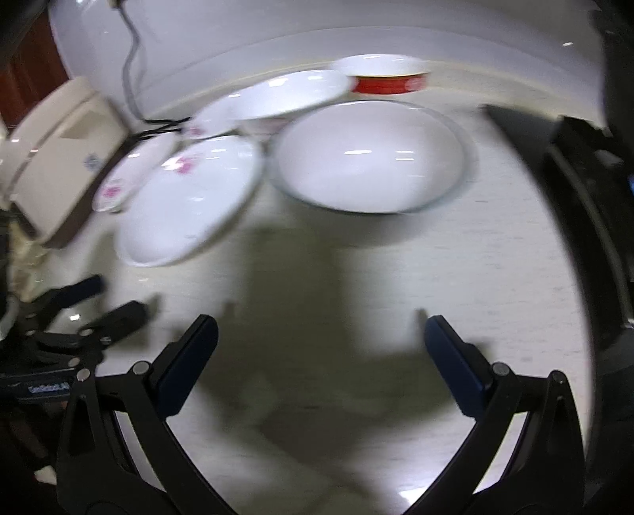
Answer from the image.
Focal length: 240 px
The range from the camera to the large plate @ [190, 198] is 19.4 centimeters.
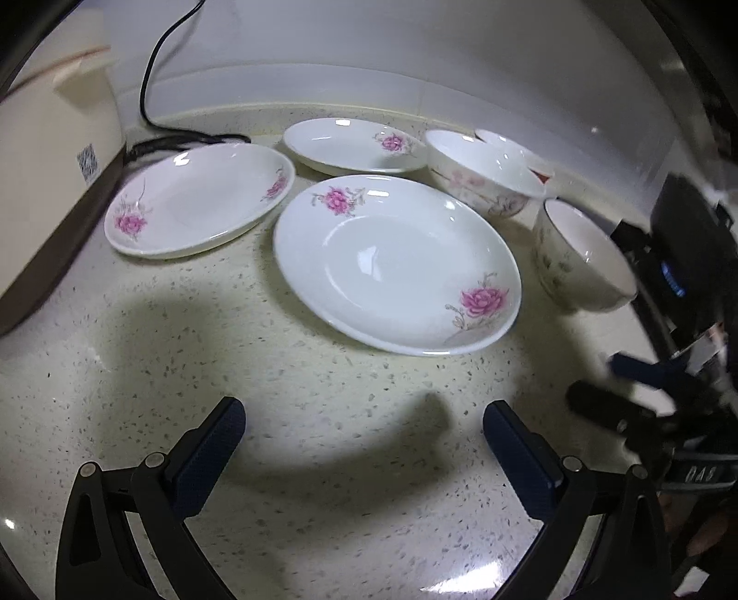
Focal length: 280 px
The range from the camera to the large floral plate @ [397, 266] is 17.4 centimeters.
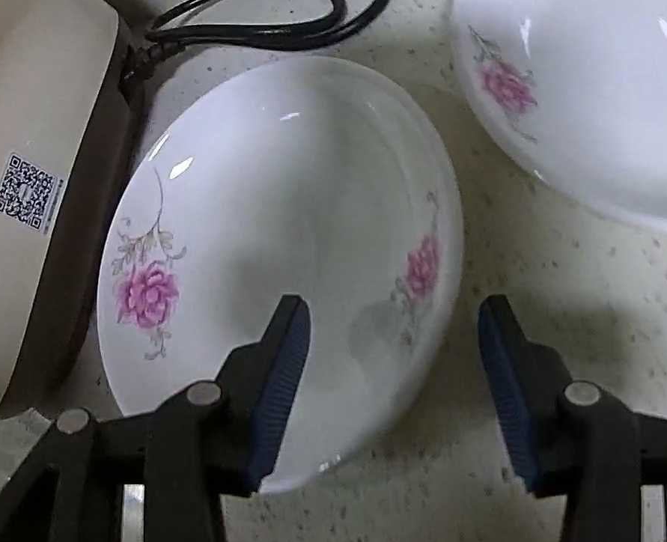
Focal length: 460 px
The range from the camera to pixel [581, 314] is 10.3 centimeters.
